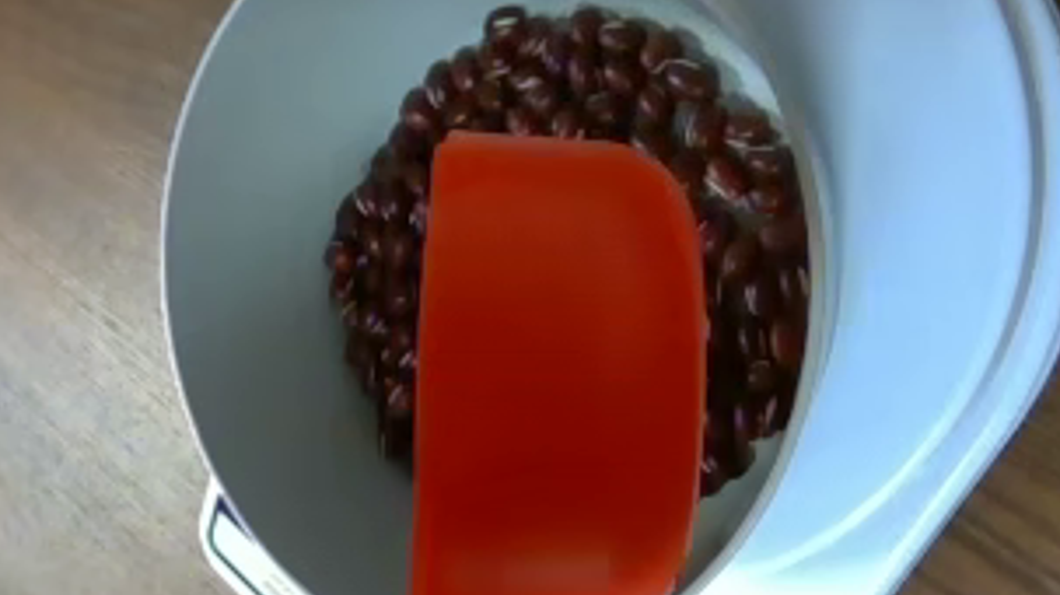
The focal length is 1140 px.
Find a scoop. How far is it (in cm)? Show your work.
Position in the image: (561, 292)
Edges: (414, 460), (693, 476)
Span in the image = √((693 − 414)² + (476 − 460)²) = 279 px
True span ≈ 2.5 cm
Depth = focal length × true span ÷ span in the image = 1140 × 2.5 ÷ 279 = 10.2 cm
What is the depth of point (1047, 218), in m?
0.173
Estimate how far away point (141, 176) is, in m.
0.335
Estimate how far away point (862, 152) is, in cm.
17.5
